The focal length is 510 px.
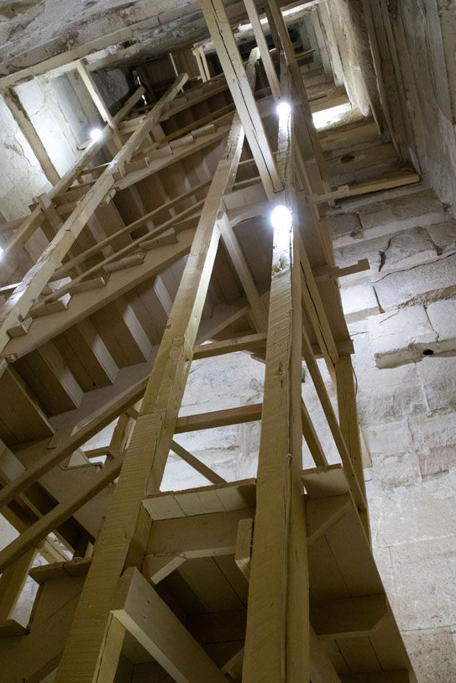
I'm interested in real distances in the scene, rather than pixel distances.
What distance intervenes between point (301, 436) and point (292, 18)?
11.2 metres

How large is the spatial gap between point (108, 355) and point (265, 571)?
3178 millimetres

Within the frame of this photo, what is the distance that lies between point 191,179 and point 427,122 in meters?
3.47

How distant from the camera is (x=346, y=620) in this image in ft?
7.94

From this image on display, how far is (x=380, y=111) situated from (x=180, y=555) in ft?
29.1

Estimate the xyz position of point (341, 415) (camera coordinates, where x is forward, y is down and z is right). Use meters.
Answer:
(4.41, 0.65, 0.99)

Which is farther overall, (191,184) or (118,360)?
(191,184)

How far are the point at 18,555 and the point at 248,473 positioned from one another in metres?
3.30

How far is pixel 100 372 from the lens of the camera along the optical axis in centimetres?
430

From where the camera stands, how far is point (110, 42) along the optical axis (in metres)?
6.81

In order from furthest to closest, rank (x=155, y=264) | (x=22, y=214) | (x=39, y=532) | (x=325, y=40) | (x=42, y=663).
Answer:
(x=325, y=40) → (x=22, y=214) → (x=155, y=264) → (x=39, y=532) → (x=42, y=663)

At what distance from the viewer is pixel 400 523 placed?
15.1 ft

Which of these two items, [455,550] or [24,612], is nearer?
[455,550]

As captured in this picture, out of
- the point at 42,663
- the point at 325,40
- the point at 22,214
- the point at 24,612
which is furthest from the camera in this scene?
the point at 325,40

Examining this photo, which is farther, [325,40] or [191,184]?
[325,40]

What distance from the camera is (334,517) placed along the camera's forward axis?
1.83 metres

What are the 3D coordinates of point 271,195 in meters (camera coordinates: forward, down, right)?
(4.24, -1.24, 0.37)

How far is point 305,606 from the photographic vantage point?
4.90 ft

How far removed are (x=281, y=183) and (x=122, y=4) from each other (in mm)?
3786

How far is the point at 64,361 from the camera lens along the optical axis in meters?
4.23

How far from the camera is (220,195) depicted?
4.15 meters

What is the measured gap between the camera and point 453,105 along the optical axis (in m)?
5.70

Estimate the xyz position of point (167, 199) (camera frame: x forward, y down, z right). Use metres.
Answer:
(6.25, -1.77, -0.75)
